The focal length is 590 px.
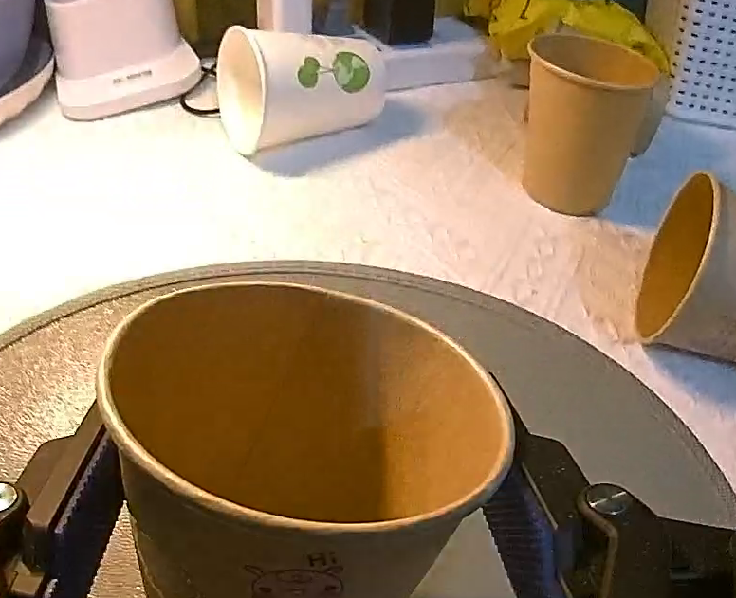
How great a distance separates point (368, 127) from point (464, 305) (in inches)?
6.27

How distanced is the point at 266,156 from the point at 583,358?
20.2 cm

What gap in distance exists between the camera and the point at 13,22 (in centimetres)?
29.5

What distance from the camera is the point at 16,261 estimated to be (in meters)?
0.24

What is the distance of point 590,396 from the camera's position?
209mm

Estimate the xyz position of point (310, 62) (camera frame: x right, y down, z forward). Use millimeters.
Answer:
(-29, -125, 290)

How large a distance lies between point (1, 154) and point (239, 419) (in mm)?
284

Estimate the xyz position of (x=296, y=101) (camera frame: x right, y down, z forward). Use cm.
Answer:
(-3.6, -10.2, 29.0)

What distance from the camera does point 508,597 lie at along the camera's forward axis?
15.4cm

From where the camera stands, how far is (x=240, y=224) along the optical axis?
27.4cm

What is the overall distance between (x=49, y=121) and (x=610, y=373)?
0.36 metres

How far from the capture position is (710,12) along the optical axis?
0.33 m

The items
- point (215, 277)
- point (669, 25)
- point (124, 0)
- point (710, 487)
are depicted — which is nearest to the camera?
point (710, 487)

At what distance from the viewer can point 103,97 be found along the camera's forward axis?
1.110 feet

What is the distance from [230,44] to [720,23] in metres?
0.34

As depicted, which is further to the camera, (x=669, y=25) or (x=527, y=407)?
(x=669, y=25)

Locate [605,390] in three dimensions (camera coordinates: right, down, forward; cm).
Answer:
(9.1, 3.7, 21.1)

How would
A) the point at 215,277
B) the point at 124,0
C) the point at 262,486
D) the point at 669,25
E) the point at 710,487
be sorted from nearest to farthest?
the point at 262,486 → the point at 710,487 → the point at 215,277 → the point at 124,0 → the point at 669,25

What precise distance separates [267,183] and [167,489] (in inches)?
9.65

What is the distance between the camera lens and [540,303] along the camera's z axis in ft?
0.81

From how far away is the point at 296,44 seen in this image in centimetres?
28.9

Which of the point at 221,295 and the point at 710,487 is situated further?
the point at 710,487

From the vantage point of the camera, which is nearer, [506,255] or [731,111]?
[506,255]
